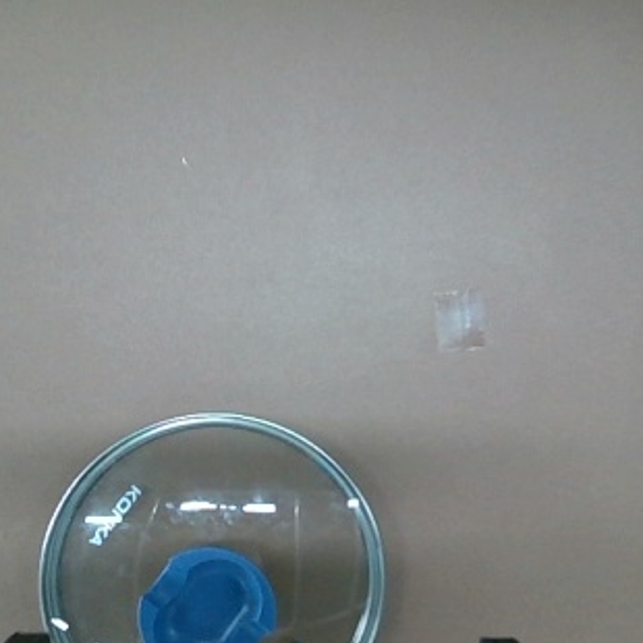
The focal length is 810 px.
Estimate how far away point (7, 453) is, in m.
0.40
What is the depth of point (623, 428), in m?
0.42
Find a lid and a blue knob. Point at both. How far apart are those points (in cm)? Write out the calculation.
Lid: at (212, 565), depth: about 35.7 cm
Blue knob: at (208, 610), depth: about 35.8 cm
Difference in the image plane: about 2.1 cm
Depth difference = 35.8 - 35.7 = 0.1 cm
Distance = sqrt(difference in the image plane^2 + depth difference^2) = sqrt(2.1^2 + 0.1^2) = 2.1 cm
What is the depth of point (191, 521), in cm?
40.5
